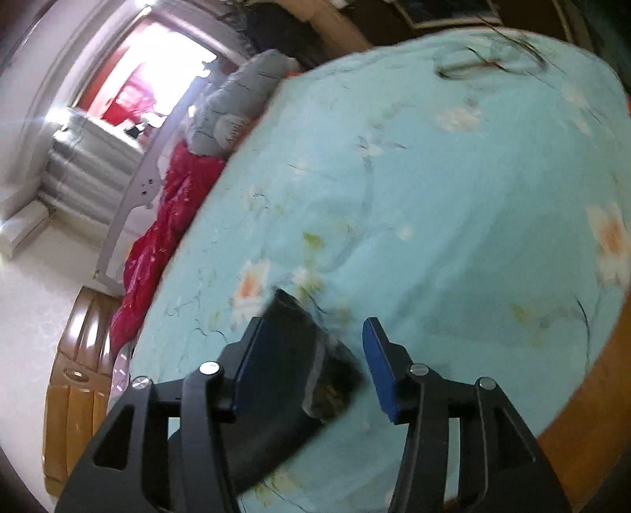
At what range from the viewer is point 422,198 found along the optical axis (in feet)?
0.688

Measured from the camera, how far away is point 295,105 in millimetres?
636

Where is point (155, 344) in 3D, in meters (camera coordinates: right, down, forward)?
(-0.602, 0.313, 0.745)

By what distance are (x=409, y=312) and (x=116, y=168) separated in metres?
3.184

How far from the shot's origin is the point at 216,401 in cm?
6.6

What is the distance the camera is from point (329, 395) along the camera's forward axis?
0.174 metres

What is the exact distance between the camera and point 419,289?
18.6 cm

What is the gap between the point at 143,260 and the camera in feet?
3.729

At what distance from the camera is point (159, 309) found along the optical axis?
2.873ft

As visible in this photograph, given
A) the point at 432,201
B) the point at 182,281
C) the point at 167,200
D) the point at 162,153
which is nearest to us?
the point at 432,201

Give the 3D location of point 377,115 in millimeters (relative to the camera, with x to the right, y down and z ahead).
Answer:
(98, -226, 314)

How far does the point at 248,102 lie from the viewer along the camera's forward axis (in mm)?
959

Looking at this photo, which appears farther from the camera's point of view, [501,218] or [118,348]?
[118,348]

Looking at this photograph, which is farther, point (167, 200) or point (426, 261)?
point (167, 200)

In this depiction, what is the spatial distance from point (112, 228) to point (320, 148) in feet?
7.088

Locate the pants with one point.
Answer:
(284, 356)

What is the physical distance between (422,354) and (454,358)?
0.086 ft

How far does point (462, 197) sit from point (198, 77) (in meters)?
2.069
